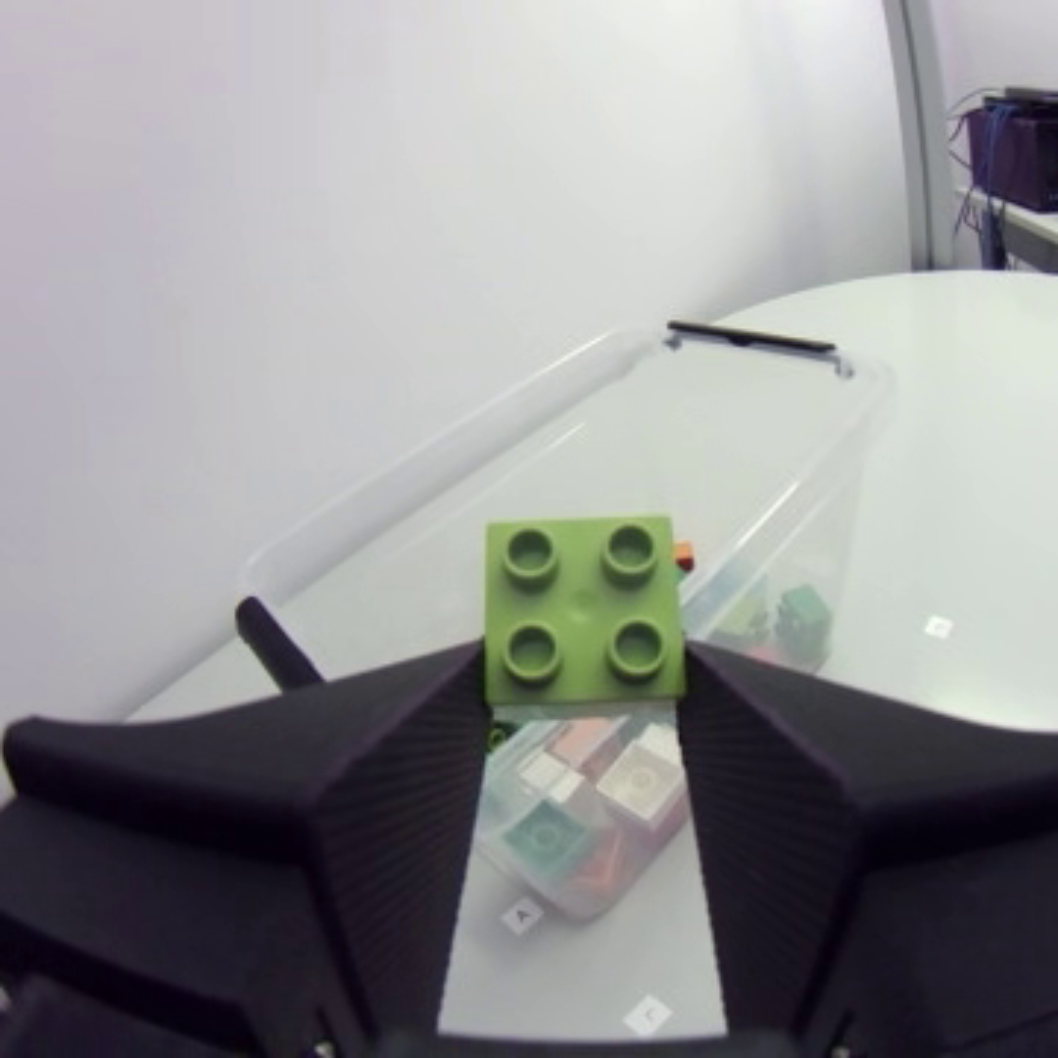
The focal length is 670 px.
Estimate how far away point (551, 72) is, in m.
0.612
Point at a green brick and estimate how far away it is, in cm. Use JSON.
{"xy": [586, 612], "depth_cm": 10.2}
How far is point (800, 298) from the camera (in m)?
0.867
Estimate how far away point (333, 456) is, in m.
0.571
